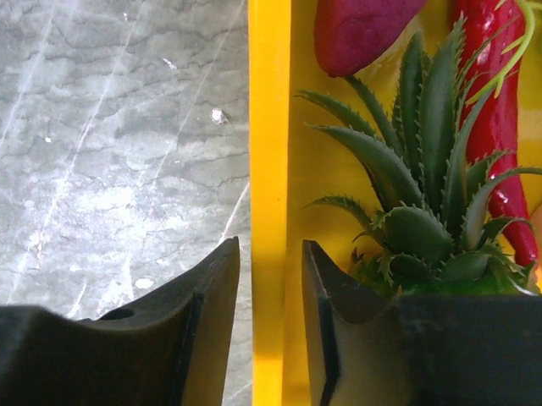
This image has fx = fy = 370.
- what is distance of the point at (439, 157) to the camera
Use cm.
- Approx. 12.8 cm
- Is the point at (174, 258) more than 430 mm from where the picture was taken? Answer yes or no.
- No
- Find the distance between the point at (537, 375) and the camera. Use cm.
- Approx. 2.9 cm
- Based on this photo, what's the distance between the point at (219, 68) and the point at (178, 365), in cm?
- Approx. 13.2 cm
